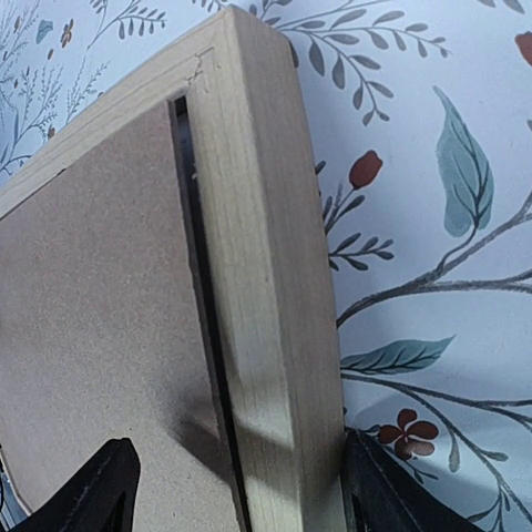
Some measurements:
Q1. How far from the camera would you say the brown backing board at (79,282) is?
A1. 132 millimeters.

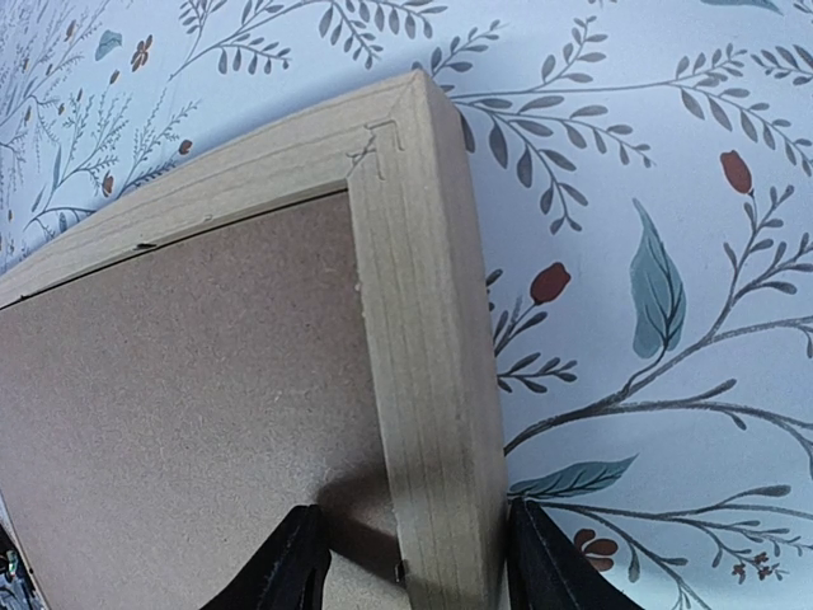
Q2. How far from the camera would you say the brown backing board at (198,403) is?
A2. 109 millimeters.

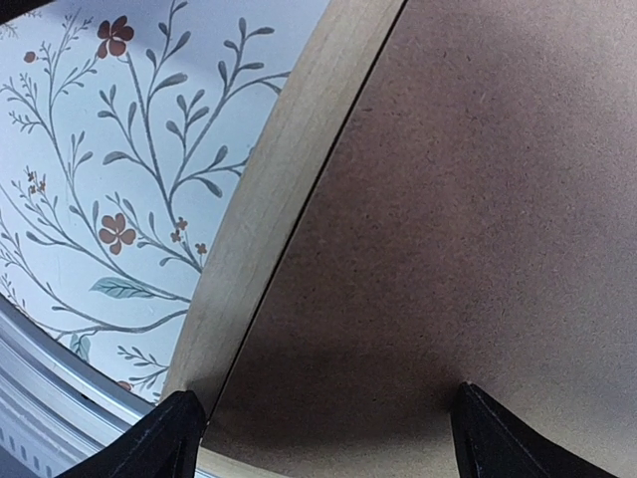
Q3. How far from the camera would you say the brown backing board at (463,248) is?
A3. 85 millimeters.

